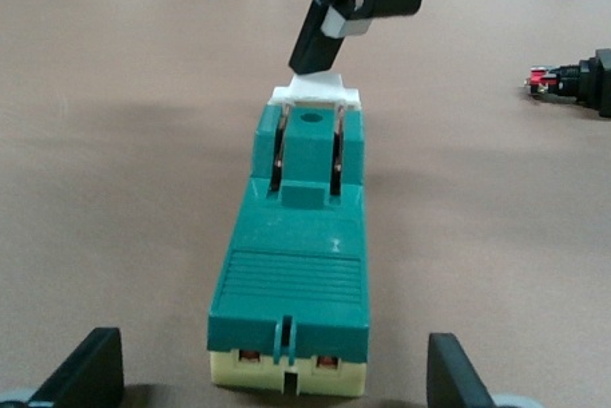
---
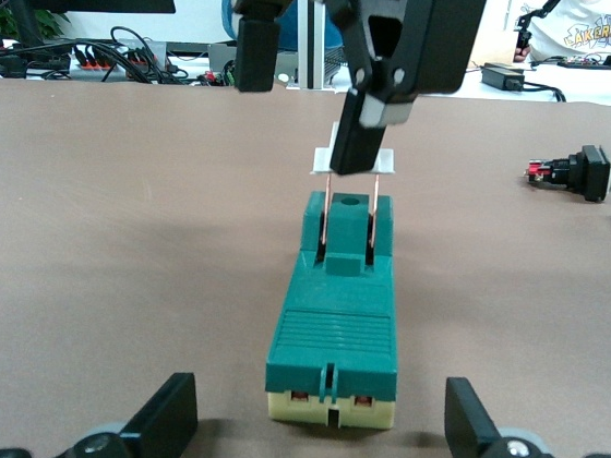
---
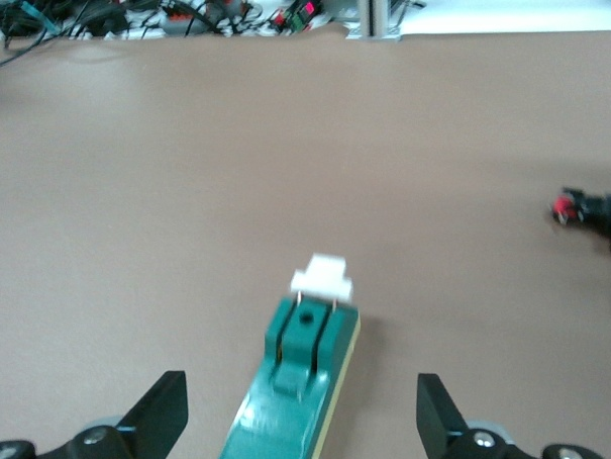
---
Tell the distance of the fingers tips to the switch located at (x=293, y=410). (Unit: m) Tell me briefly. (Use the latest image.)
roughly 0.047 metres
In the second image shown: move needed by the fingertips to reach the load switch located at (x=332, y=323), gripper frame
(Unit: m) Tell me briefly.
0.005 metres right, 0.034 metres up and 0.011 metres back from the fingertips.
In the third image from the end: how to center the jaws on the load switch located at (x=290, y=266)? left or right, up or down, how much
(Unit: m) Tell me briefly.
Correction is 0.005 metres right and 0.034 metres up.
